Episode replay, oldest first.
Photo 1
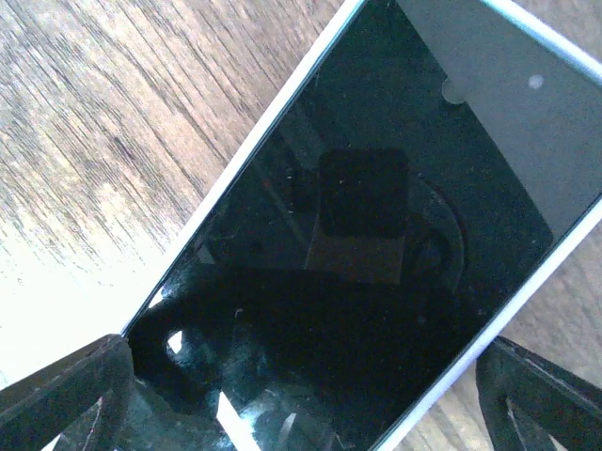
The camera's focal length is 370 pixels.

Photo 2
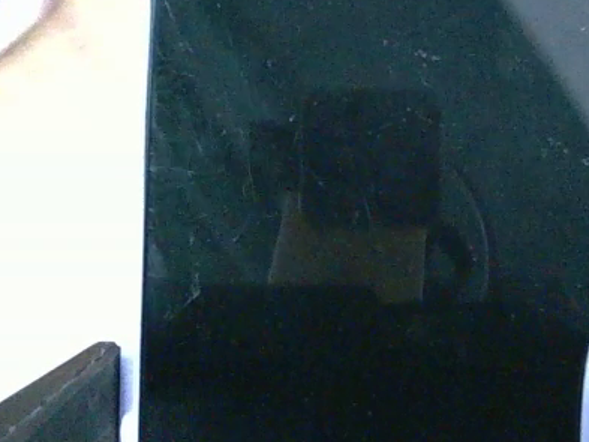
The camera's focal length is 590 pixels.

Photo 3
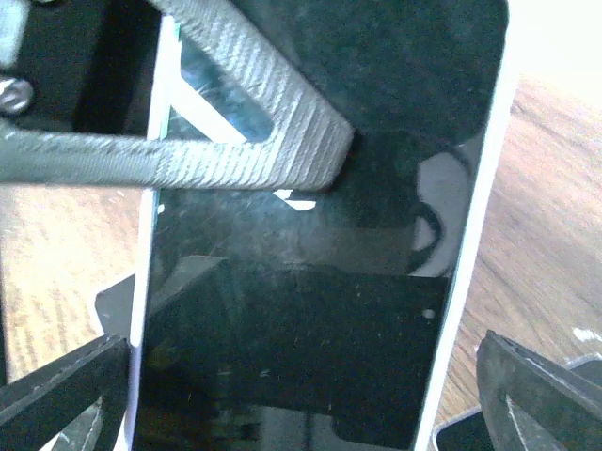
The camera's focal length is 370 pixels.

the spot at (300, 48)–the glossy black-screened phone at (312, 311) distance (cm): 6
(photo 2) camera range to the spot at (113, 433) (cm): 9
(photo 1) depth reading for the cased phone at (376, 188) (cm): 9
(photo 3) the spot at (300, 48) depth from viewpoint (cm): 8
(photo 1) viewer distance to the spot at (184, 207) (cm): 10
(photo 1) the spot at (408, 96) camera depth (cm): 9
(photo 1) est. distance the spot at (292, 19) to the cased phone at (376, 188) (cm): 5
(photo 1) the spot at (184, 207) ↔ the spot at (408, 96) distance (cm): 7
